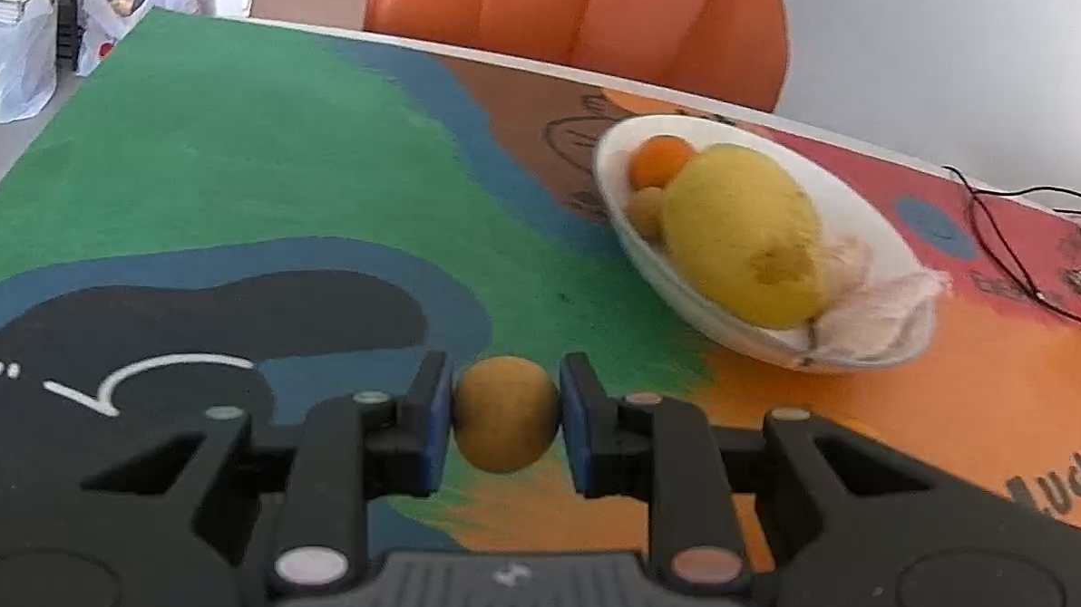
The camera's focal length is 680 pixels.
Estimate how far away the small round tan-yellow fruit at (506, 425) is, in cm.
13.9
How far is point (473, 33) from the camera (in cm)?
71.4
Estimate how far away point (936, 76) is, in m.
1.122
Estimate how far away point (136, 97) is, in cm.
33.1
